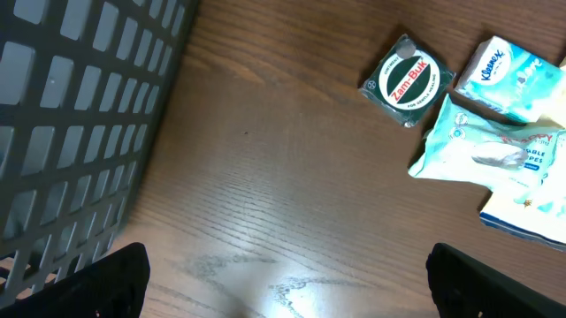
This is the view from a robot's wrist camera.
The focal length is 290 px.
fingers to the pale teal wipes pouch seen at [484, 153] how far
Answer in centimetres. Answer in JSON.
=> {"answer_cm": 24.7}
